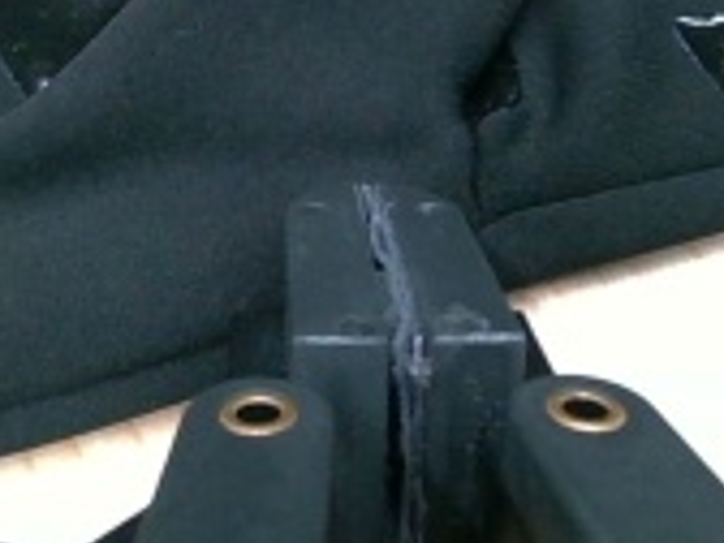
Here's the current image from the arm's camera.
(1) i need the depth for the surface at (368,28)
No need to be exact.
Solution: It's about 5 in away.
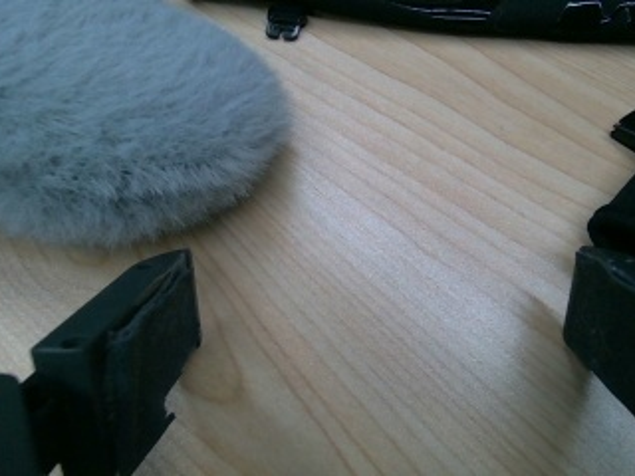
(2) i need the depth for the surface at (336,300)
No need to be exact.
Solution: It's about 4 in away.
